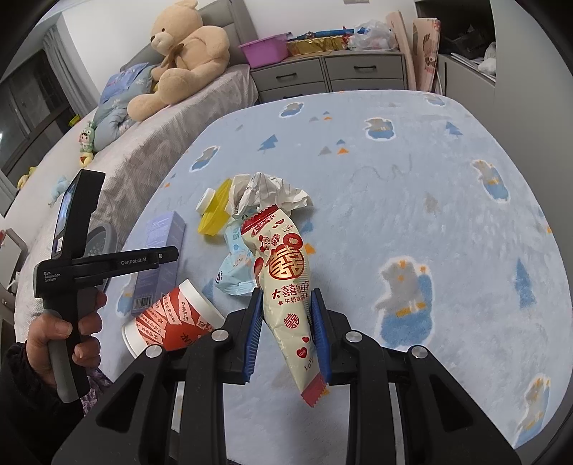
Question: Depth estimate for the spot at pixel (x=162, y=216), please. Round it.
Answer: The spot at pixel (x=162, y=216) is at a depth of 28 centimeters.

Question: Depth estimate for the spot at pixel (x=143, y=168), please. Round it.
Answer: The spot at pixel (x=143, y=168) is at a depth of 61 centimeters.

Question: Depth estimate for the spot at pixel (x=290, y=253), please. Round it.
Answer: The spot at pixel (x=290, y=253) is at a depth of 12 centimeters.

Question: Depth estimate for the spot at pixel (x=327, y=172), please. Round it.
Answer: The spot at pixel (x=327, y=172) is at a depth of 28 centimeters.

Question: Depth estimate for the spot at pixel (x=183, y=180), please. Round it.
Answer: The spot at pixel (x=183, y=180) is at a depth of 39 centimeters.

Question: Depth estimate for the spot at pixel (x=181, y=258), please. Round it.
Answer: The spot at pixel (x=181, y=258) is at a depth of 26 centimeters.

